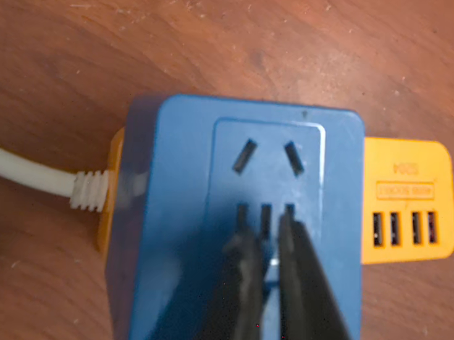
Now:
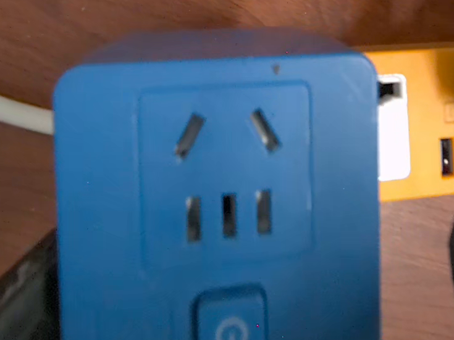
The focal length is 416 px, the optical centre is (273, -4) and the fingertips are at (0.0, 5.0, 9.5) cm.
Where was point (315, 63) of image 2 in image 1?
[329, 114]
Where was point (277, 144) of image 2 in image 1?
[300, 170]
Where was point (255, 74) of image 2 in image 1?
[291, 117]
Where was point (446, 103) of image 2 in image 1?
[378, 183]
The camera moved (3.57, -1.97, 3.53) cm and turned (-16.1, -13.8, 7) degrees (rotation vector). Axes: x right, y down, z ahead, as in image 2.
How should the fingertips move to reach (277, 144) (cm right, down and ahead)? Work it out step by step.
Match in image 1: (300, 170)
Lens distortion: small
Without the rotation = (300, 170) rotated by (16.1, 13.8, -7) degrees = (413, 39)
Parallax in x = 413 - 277 = 136 px
Pixels from centre = 413 - 273 = 140 px
Depth = (focal length * move right - pixels from centre * move ahead) / parallax = (416 * 3.57 - 140 * 3.53) / 136 = (1485.12 - 494.2) / 136 = 990.92 / 136 = 7.3 cm
Right of the camera: about 0.1 cm
Down from the camera: about 2.4 cm
Offset = (right, down, depth) - fingertips = (0.1, 2.4, 7.3) - (0.0, 5.0, 9.5) = (0.1, -2.6, -2.2) cm
Is that point where the fingertips would close? no
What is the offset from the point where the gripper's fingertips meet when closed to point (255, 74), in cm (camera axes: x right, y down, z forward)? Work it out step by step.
Match in image 1: (291, 117)
Lens distortion: small
Without the rotation = (291, 117) rotated by (16.1, 13.8, -7) degrees = (400, -10)
Parallax in x = 400 - 255 = 145 px
Pixels from centre = 400 - 273 = 127 px
Depth = (focal length * move right - pixels from centre * move ahead) / parallax = (416 * 3.57 - 127 * 3.53) / 145 = (1485.12 - 448.31) / 145 = 1036.81 / 145 = 7.2 cm
Right of the camera = (x - centre x) * depth / focal length = (255 - 273) * 7.2 / 416 = -0.3 cm
Down from the camera = (y - centre y) * depth / focal length = (74 - (-4)) * 7.2 / 416 = 1.4 cm
Offset = (right, down, depth) - fingertips = (-0.3, 1.4, 7.2) - (0.0, 5.0, 9.5) = (-0.3, -3.6, -2.3) cm
Is that point where the fingertips would close? no
